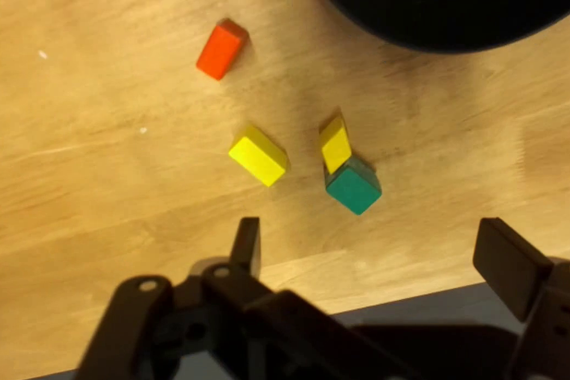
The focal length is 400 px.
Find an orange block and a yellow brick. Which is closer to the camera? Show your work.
Orange block: pixel (222, 50), depth ≈ 22.7 cm
Yellow brick: pixel (259, 155), depth ≈ 26.3 cm
Depths: 22.7 < 26.3
Closer to the camera: orange block
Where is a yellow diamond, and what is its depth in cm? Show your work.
Position in the image: (334, 144)
Endpoints: (320, 147), (348, 140)
Span in pixels = √((348 − 320)² + (147 − 140)²) = 29 px
Physical span ≈ 1.9 cm
Distance from the camera = focal length × physical span / span in pixels = 400 × 1.9 / 29 = 26.2 cm
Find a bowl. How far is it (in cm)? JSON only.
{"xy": [457, 24], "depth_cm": 21.1}
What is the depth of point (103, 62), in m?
0.264
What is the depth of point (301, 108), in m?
0.277
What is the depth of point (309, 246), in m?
0.335
